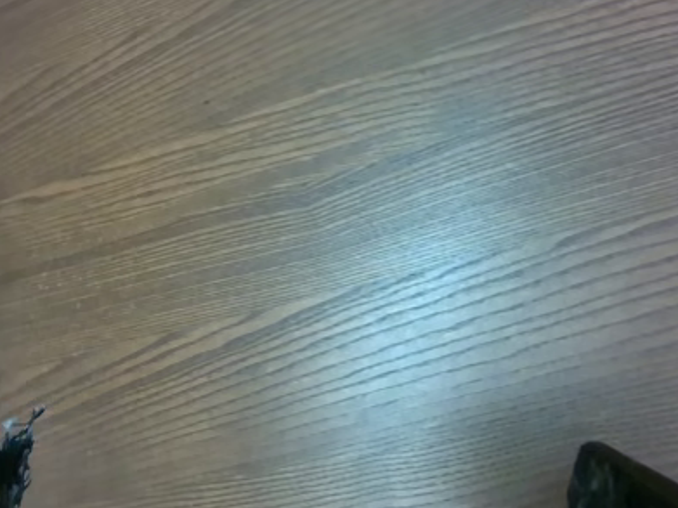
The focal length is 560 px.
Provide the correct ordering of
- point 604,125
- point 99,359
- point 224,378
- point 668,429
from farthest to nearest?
point 99,359 > point 224,378 > point 604,125 > point 668,429

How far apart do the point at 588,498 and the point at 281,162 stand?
38.7 cm

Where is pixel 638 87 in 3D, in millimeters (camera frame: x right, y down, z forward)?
(204, -114, 399)

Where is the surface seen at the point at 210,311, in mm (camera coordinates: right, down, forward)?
(-103, 46, 444)

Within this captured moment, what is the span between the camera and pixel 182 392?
438 millimetres

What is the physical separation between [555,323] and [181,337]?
0.916 ft

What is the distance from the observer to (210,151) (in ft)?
1.537

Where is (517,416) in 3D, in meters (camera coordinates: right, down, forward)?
(0.118, 0.108, 0.381)

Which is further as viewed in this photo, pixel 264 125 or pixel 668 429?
pixel 264 125

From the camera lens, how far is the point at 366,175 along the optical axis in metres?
0.433

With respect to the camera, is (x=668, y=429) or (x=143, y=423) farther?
(x=143, y=423)

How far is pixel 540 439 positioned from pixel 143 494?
0.983 ft

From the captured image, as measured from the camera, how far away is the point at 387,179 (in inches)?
16.89

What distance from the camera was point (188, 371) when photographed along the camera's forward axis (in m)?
0.440

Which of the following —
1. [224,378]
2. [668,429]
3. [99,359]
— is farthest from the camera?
[99,359]

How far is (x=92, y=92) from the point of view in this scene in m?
0.509

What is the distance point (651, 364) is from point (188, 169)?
1.213ft

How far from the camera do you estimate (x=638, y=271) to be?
1.245 feet

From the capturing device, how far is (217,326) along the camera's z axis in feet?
1.445

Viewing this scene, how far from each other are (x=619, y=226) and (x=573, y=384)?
4.30 inches

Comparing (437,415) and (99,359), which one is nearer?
(437,415)

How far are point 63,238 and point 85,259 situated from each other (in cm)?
3.3

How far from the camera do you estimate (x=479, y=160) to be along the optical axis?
0.415m
